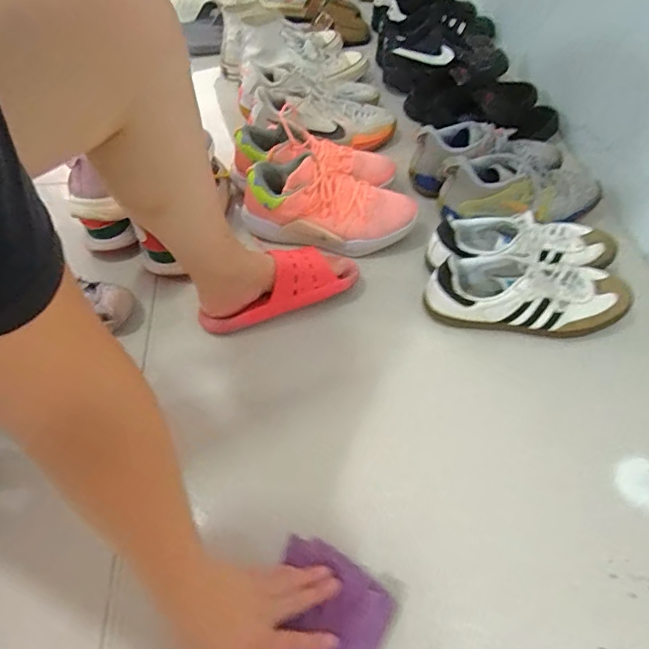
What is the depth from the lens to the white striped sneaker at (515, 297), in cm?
75.1
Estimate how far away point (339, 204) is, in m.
0.788
